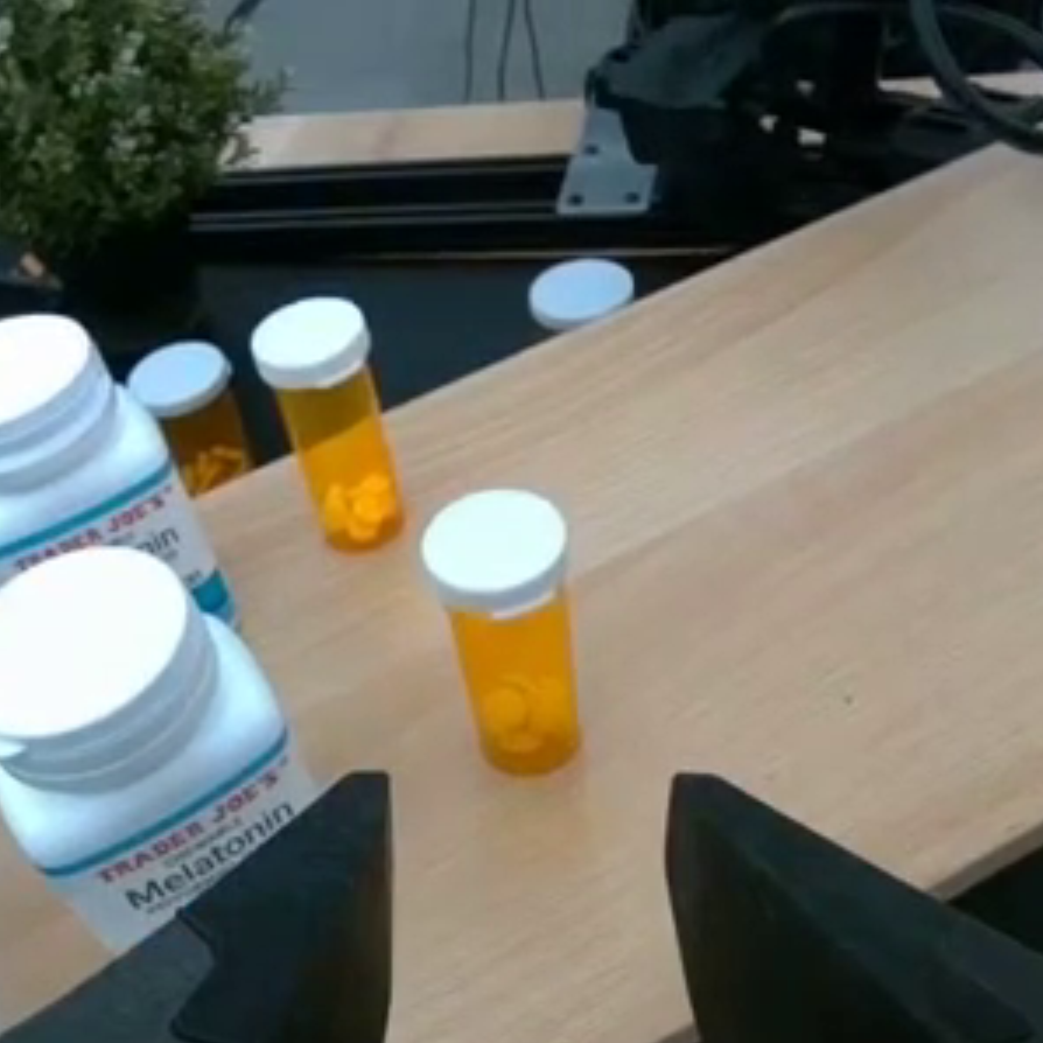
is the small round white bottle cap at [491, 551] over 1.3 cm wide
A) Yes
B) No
A
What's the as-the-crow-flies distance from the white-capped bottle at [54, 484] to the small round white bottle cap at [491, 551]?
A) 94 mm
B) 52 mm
A
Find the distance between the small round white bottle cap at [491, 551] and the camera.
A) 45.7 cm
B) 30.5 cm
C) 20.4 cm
C
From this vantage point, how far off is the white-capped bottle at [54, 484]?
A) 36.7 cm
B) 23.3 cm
B
